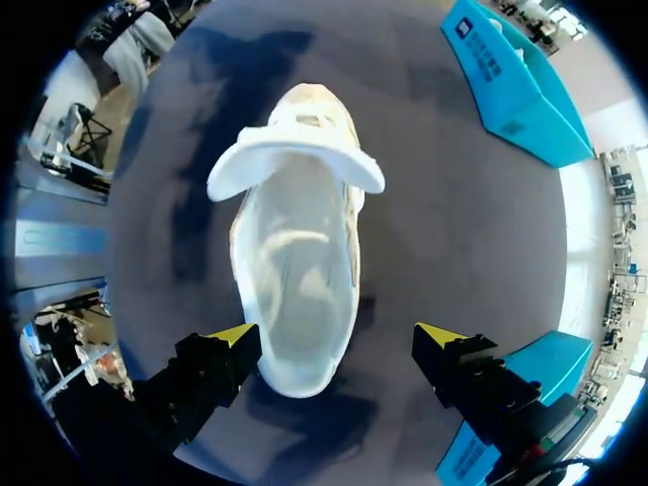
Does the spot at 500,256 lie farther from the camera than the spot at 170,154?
Yes.
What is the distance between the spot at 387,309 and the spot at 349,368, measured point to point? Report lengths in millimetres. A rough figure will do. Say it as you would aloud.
Eighty-eight millimetres.
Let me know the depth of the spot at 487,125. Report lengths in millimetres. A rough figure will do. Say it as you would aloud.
Two hundred fifty-one millimetres.
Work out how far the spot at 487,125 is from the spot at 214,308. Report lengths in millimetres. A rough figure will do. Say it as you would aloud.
Four hundred ninety-two millimetres.
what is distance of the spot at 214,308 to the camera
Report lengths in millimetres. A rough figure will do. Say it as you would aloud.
Two hundred fifteen millimetres.
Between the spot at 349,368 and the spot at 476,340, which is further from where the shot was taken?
The spot at 349,368.
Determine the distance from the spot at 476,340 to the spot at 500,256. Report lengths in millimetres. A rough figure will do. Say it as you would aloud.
Two hundred seventy millimetres.
